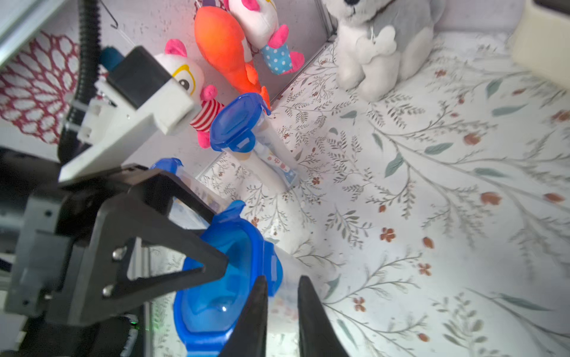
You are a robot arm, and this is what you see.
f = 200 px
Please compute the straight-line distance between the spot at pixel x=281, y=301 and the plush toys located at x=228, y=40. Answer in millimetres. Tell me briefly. Approximately 423 mm.
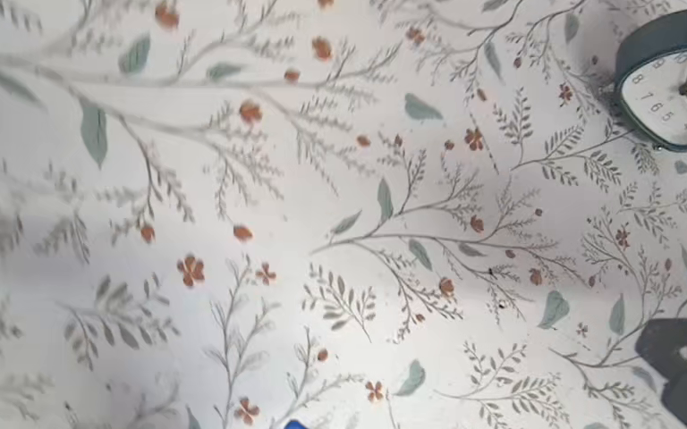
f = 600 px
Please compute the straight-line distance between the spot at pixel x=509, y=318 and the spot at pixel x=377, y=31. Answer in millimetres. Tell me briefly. Approximately 197 mm.
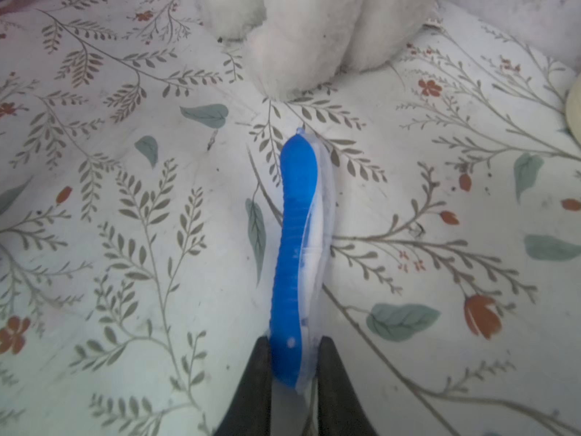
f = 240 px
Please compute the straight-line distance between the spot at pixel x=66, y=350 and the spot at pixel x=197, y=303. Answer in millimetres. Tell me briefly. Approximately 56 mm.
